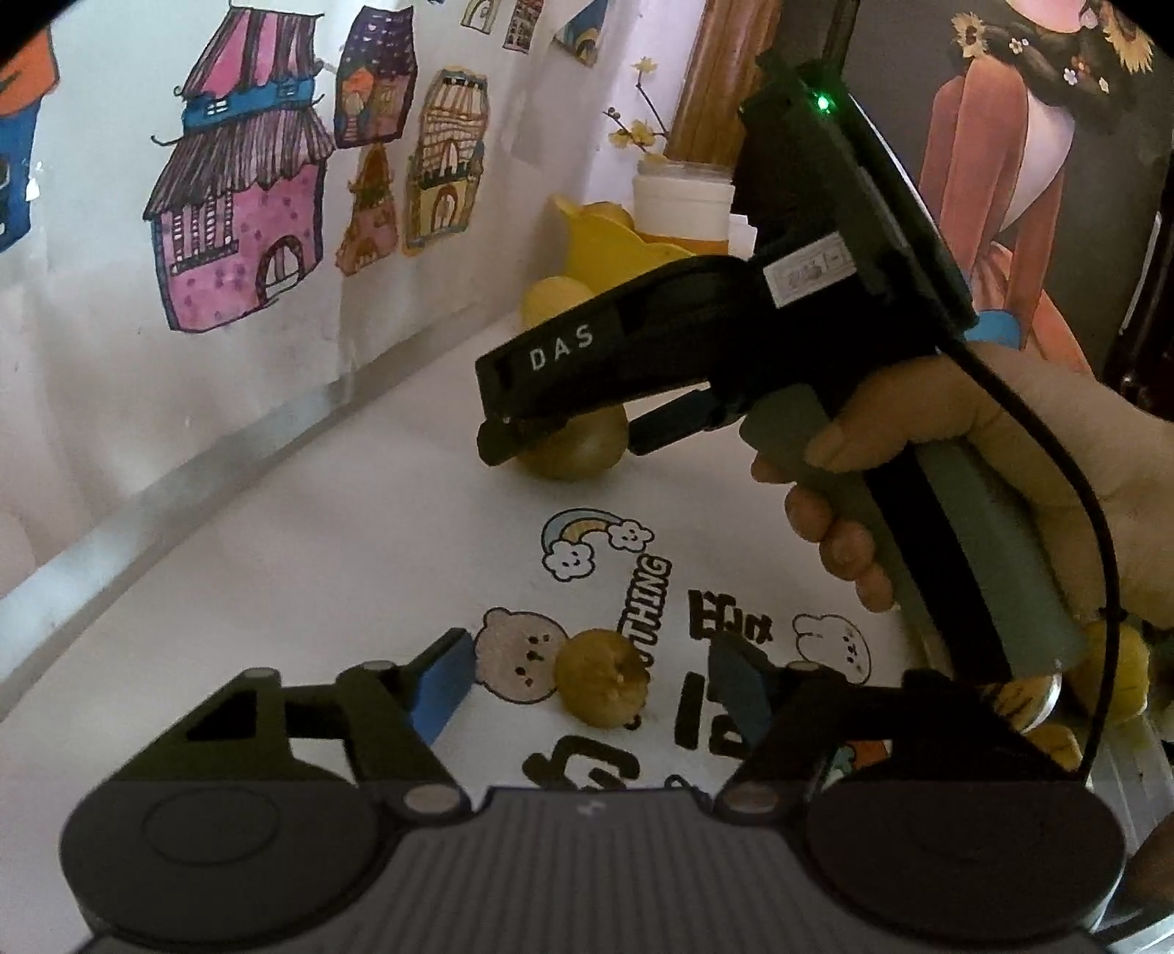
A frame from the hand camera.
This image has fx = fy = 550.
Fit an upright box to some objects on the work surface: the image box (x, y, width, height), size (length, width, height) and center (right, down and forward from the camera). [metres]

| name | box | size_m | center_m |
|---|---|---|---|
| small brown ball | [555, 630, 94, 99] | [0.027, 0.019, 0.026] | [0.002, 0.062, 0.150] |

